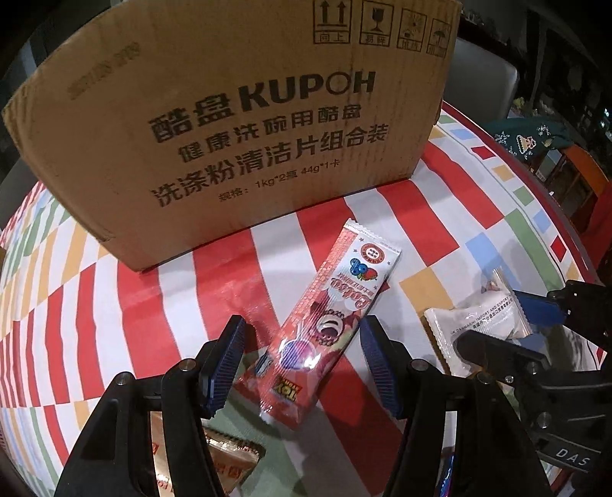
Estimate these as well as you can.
**If I flick the white packet at pixel 493,313 sideways toward whichever left-or-right border of the image is closest, does it go right or left?**
right

**Viewing this photo upside down, on which side of the white packet at pixel 493,313 does the gold biscuit packet at pixel 234,456 appear: left or right?**
right

